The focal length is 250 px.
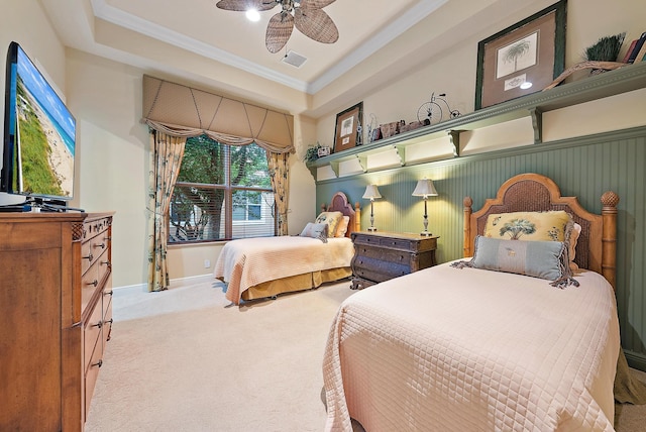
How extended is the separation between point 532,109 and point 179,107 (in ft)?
14.0

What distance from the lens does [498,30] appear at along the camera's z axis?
2619 millimetres

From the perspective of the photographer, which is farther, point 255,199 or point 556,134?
point 255,199

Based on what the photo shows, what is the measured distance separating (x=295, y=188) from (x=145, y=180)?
7.96 feet

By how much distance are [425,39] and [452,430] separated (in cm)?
346

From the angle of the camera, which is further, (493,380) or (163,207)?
(163,207)

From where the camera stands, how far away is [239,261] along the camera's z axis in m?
3.03

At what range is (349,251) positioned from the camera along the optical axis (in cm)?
393

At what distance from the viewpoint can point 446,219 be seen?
3045 millimetres

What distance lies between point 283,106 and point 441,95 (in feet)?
8.93

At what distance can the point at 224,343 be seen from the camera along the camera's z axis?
7.18 ft

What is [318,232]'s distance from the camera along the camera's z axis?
3.95 m

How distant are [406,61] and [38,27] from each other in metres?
3.76

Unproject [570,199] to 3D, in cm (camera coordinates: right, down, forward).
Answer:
(202, -14, 207)

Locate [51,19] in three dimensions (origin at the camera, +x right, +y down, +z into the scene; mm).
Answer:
(-2780, -2014, 2615)

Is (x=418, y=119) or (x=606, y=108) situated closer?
(x=606, y=108)

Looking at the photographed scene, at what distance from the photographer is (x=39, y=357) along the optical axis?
3.32 feet

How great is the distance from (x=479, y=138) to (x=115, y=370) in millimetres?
3819

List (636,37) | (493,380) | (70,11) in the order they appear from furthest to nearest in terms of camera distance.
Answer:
(70,11) > (636,37) > (493,380)

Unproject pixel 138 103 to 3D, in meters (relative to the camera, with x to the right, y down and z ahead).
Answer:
(-2.57, -1.57, 3.56)

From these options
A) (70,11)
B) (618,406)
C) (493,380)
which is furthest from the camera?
(70,11)

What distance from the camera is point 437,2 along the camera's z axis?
2.71 metres

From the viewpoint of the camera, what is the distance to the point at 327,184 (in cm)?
500
